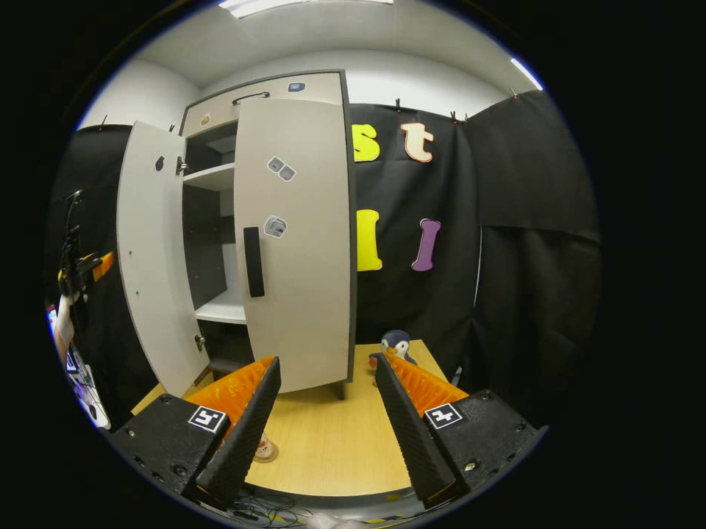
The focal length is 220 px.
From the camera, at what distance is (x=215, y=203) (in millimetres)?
640

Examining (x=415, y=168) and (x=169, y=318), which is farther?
(x=415, y=168)

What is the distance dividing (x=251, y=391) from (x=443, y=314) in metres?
1.196

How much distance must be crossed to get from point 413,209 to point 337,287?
69.8 centimetres

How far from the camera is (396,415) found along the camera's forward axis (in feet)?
0.288

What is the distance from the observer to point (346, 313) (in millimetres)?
490

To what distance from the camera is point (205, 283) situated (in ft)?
1.967

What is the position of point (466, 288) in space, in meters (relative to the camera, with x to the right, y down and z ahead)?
(0.632, 0.131, 1.094)

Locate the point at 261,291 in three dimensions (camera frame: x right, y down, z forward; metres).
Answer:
(-0.178, 0.058, 0.409)

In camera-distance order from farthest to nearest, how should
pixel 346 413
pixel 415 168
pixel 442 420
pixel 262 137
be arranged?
1. pixel 415 168
2. pixel 346 413
3. pixel 262 137
4. pixel 442 420

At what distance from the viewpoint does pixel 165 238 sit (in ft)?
1.337

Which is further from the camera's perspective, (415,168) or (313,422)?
(415,168)

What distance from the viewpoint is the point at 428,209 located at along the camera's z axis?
3.256 ft

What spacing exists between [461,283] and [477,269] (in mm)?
138

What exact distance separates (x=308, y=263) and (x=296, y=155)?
262 millimetres

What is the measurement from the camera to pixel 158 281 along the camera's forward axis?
37.9cm

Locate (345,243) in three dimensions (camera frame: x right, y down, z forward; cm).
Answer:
(-1.5, -4.9, 46.1)

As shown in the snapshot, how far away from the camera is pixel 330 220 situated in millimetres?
442

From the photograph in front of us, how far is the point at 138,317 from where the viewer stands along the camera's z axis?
29.0 centimetres

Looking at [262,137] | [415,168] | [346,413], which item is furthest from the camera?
[415,168]

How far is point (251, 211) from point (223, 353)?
57.2cm

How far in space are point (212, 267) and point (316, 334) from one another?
18.03 inches

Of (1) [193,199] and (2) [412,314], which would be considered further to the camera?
(2) [412,314]
